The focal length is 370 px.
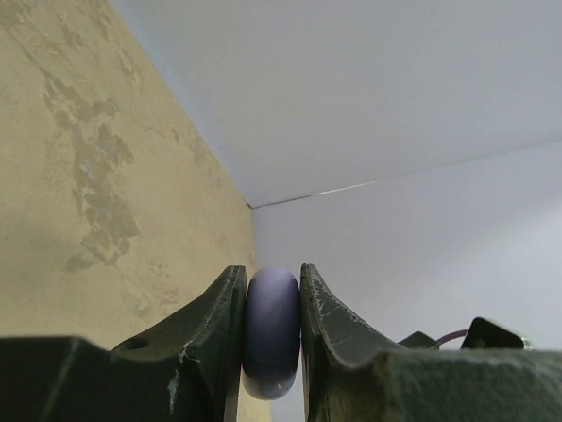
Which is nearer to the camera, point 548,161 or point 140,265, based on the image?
point 140,265

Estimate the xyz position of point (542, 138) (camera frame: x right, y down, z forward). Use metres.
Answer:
(0.642, -0.178, 0.872)

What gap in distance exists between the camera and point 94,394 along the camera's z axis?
0.039m

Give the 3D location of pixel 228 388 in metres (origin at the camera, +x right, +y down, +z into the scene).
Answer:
(-0.014, 0.048, 0.099)

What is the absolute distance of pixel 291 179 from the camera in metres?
0.893

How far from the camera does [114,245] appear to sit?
35.4 cm

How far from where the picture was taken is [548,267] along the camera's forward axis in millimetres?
770

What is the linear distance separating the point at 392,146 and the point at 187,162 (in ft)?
1.551

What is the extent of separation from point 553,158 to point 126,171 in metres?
0.962

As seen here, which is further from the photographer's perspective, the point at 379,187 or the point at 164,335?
the point at 379,187

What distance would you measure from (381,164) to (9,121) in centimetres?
76.3

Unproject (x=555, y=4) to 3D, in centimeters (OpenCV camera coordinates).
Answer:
(42.5, -32.0, 55.0)

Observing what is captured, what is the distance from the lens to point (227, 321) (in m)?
0.096

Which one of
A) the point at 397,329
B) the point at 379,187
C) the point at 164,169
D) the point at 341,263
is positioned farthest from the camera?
the point at 379,187

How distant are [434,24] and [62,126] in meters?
0.532

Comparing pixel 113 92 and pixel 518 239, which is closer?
pixel 113 92

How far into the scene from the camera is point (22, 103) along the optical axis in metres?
0.279

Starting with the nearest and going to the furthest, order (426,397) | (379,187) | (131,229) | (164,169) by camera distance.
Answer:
(426,397)
(131,229)
(164,169)
(379,187)

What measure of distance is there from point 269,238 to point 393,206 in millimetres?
321

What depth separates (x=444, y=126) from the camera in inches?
30.79

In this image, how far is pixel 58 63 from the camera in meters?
0.329

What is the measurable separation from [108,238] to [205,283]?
22.5 centimetres

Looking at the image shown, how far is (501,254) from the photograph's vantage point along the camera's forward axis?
801 millimetres
